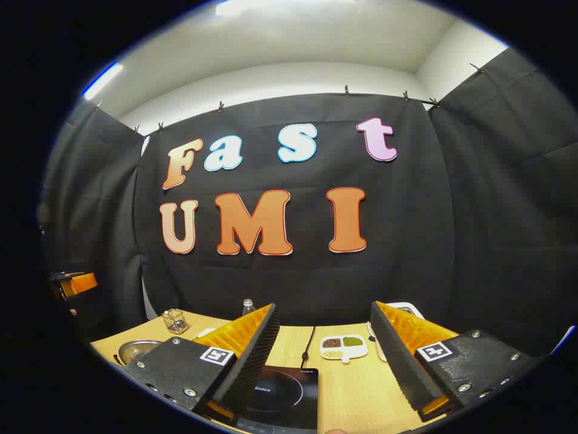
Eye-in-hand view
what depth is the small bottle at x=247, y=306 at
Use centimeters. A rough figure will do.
around 59 centimeters

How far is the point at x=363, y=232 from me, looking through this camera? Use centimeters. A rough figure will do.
around 77 centimeters

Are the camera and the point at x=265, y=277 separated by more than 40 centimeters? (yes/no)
yes

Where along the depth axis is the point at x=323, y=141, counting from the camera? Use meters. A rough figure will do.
around 0.85 meters

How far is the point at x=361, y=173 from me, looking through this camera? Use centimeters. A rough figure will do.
around 79 centimeters

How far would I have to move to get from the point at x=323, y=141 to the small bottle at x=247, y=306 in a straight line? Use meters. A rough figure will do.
around 0.86 meters

